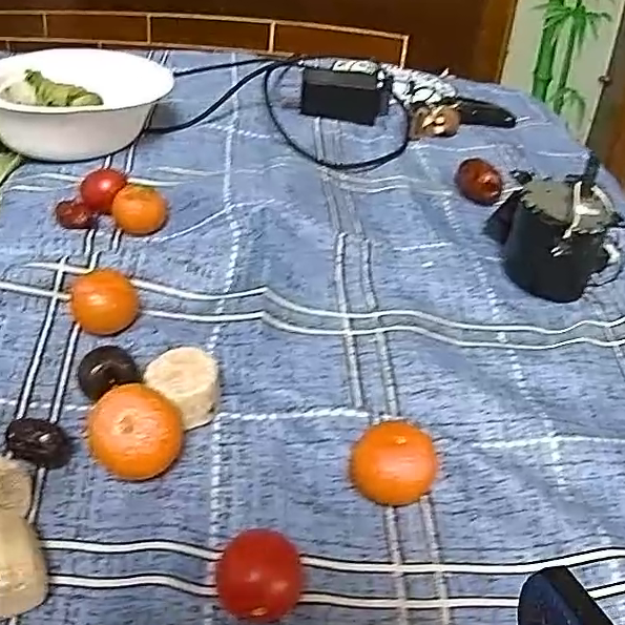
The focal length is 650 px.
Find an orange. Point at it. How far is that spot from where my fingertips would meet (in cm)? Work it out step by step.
Where the fingertips would meet: at (258, 561), depth ≈ 12.9 cm
Orange: at (132, 422), depth ≈ 23.8 cm
Forward = object depth − fingertip depth = 23.8 − 12.9 = 10.9 cm
Right of the fingertips ≈ -4.6 cm
Down from the fingertips ≈ -2.2 cm
Distance = √(forward² + right² + down²) = √(10.9² + (-4.6)² + (-2.2)²) = 12.0 cm
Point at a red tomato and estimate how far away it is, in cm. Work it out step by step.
Pixel: (261, 575)
Opposite edges: (259, 528), (259, 622)
Size in pixels = 622 − 528 = 94 px
True size ≈ 3.1 cm
Distance = focal length × true size ÷ size in pixels = 650 × 3.1 ÷ 94 = 21.4 cm
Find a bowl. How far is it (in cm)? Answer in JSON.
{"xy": [132, 81], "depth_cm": 45.9}
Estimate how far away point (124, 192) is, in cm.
36.5
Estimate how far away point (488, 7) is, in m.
0.78
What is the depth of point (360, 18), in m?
0.84
